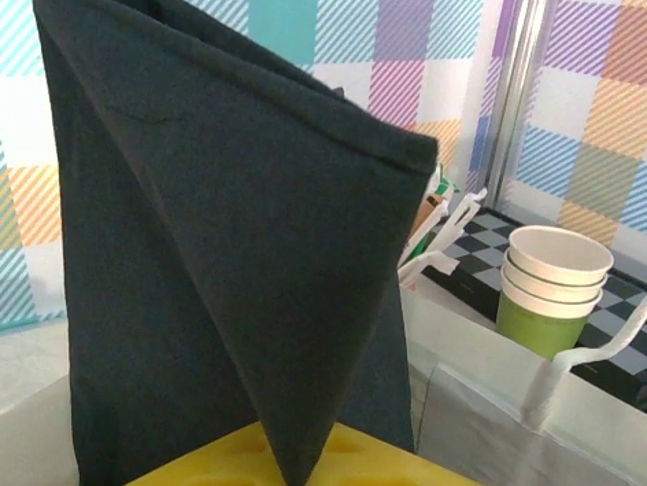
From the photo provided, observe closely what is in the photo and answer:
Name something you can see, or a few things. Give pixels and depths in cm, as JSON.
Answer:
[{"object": "dark napkin", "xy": [230, 258], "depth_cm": 6.3}]

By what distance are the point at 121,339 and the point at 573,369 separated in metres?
0.55

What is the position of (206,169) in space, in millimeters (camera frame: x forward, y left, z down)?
(62, 14, -8)

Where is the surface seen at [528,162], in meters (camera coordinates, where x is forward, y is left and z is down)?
(0.855, -0.317, -0.125)

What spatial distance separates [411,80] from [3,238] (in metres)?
0.54

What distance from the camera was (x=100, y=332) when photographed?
11.3cm

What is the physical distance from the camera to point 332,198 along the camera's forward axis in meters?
0.05

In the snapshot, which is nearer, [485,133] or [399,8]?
[399,8]

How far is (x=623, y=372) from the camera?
1.694 ft

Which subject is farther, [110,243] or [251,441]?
[110,243]

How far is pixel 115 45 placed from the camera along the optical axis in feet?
0.22

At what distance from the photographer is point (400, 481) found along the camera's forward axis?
7.0 cm

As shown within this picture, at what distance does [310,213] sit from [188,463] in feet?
0.14

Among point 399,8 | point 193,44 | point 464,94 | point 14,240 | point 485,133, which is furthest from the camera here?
point 485,133

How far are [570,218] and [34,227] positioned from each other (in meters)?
0.72

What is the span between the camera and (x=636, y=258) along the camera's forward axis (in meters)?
0.74

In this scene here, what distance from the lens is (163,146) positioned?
65 mm

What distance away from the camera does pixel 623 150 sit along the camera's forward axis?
2.392 feet
